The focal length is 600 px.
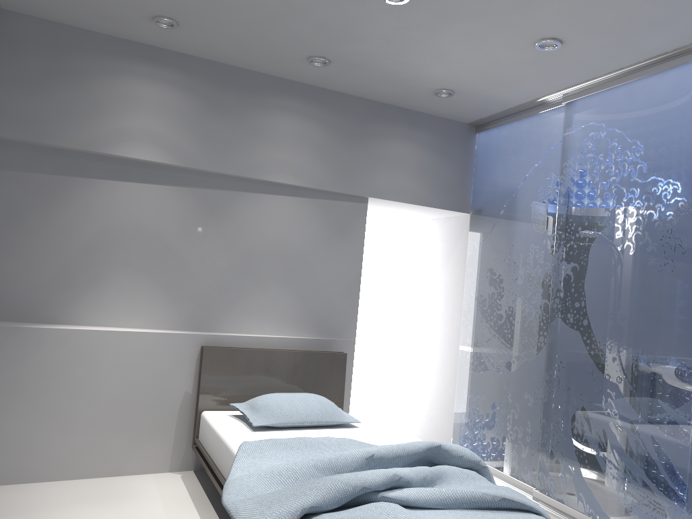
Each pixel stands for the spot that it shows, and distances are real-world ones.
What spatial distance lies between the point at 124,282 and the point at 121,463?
1131 mm

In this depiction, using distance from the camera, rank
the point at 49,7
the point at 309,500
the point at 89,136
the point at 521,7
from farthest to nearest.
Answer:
the point at 89,136
the point at 49,7
the point at 521,7
the point at 309,500

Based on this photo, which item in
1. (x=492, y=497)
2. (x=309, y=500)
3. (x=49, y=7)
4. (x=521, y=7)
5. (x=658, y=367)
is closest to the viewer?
(x=309, y=500)

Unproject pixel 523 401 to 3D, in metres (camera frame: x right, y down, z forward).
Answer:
(1.24, 0.99, 4.19)

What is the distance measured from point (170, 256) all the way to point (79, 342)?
799 mm

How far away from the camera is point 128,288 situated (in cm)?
393

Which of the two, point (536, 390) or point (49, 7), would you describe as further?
point (536, 390)

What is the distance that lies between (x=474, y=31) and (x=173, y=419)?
2.99 metres

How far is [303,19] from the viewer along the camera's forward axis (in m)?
3.32

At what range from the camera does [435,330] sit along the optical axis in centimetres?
534

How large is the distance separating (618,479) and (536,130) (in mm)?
2390

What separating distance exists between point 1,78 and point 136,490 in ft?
8.37

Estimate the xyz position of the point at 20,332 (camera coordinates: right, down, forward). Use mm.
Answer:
(-1868, 417, 3440)

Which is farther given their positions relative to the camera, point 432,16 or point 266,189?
point 266,189

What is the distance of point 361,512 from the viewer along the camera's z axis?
2.09 m

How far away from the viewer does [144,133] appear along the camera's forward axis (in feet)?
12.8

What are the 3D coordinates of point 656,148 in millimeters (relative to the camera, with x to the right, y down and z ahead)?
(1753, -627, 3383)

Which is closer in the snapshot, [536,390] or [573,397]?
[573,397]

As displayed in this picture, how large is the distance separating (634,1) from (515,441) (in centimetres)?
286

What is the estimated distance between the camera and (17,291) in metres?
3.66

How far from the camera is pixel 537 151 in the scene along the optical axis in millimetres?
4321

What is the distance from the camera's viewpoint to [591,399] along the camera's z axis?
11.9ft

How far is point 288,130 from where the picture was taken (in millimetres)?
4319
